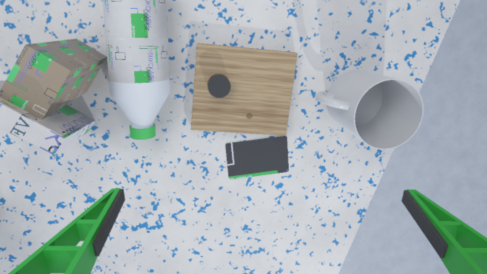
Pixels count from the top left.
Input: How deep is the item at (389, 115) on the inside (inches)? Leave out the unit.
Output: 3
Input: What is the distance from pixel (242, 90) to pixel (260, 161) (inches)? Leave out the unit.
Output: 4
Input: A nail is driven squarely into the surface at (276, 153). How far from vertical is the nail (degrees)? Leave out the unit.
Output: 0
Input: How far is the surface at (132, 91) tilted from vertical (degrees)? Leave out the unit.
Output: 84
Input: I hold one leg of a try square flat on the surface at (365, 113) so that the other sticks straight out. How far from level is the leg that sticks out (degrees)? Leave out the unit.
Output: 90
